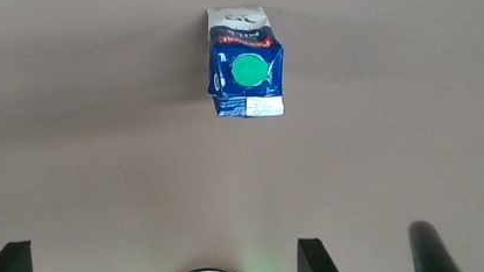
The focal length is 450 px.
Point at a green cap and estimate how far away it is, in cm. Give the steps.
Location: (250, 69)
Endpoints: (232, 70), (268, 70)
Size in the image = 268 - 232 = 36 px
Real size ≈ 3.5 cm
Depth = focal length × real size / size in the image = 450 × 3.5 / 36 = 43.8 cm
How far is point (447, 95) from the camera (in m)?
0.658
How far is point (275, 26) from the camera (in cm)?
62.6
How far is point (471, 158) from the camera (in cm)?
68.8
